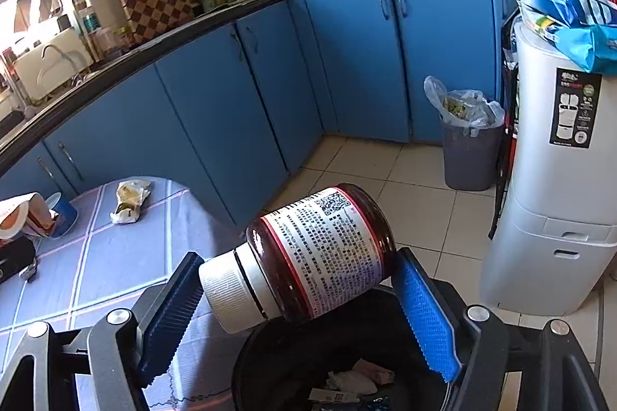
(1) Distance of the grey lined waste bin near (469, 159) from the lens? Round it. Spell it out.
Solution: Thirty-eight inches.
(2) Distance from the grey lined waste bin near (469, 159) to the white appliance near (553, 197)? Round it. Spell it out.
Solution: Twenty-two inches.
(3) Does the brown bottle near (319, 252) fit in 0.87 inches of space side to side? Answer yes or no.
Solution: No.
